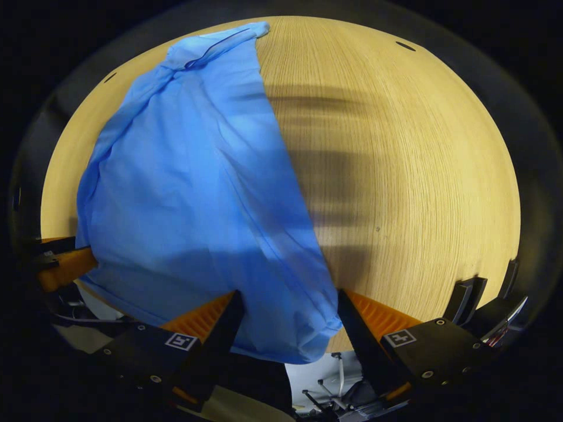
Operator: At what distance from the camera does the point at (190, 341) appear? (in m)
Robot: Approximately 0.062 meters
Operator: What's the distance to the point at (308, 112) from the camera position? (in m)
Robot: Approximately 0.151 meters
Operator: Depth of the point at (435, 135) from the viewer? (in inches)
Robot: Approximately 5.5 inches
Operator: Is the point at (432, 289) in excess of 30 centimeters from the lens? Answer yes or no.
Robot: No
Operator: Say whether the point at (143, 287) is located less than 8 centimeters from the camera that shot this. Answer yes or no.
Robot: No
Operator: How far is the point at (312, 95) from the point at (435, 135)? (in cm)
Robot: Approximately 14.5 centimeters
